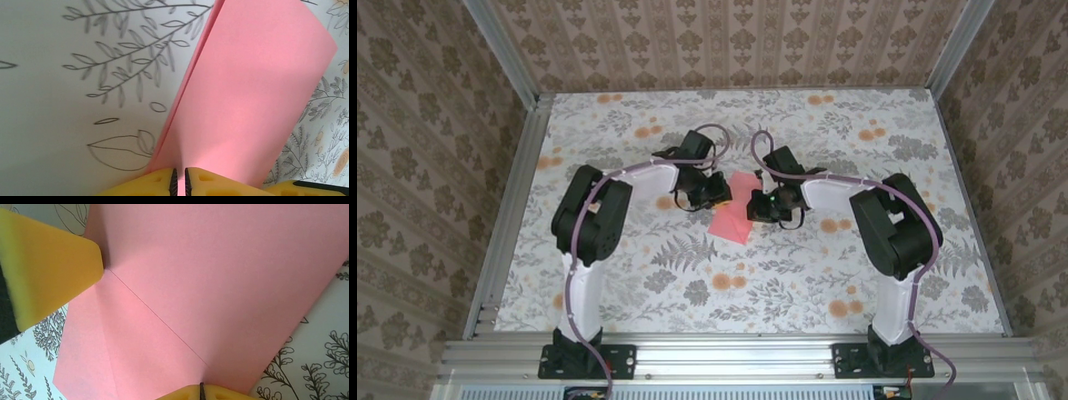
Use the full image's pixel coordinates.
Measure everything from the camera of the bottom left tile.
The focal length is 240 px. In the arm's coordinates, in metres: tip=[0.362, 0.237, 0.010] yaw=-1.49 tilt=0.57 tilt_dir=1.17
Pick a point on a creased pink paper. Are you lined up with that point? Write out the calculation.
Creased pink paper: at (248, 260)
Going straight down, the gripper lands at: (203, 395)
Gap right in the picture ≈ 0.018 m
Gap up in the picture ≈ 0.051 m
Picture right, in the arm's axes = (cos(yaw), sin(yaw)) = (cos(-1.49), sin(-1.49)) = (0.081, -0.997)
Picture up, in the arm's axes = (-sin(yaw), cos(yaw)) = (0.997, 0.081)
Move = gap right × picture right + gap up × picture up = 0.018 × (0.081, -0.997) + 0.051 × (0.997, 0.081) = (0.052, -0.014) m
Target = tip + move = (0.362, 0.237) + (0.052, -0.014) = (0.414, 0.223) m
Distance to move = √(0.052² + (-0.014)²) = 0.054 m
Lined up (within 0.02 m)? 0.054 ≥ 0.02, so no
